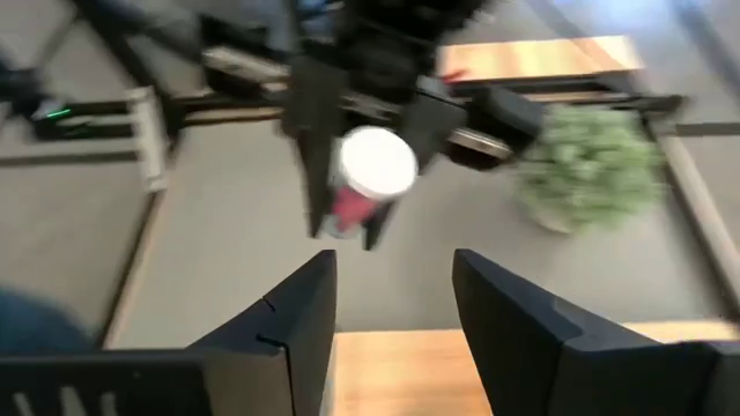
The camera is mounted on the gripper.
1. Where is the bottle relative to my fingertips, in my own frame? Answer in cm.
left 0.8 centimeters, then up 2.0 centimeters, then forward 4.5 centimeters
